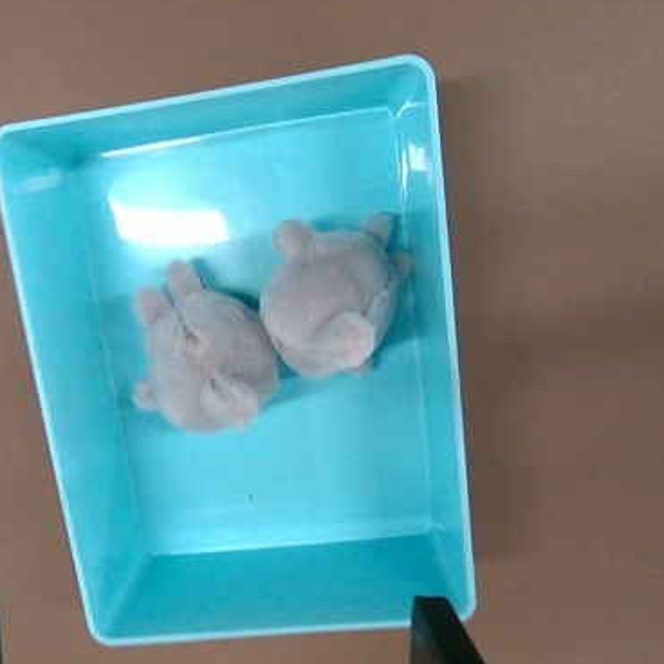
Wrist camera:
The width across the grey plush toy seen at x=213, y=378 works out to 8.1 centimeters.
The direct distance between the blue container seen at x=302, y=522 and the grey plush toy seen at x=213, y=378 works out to 15.8 centimeters.
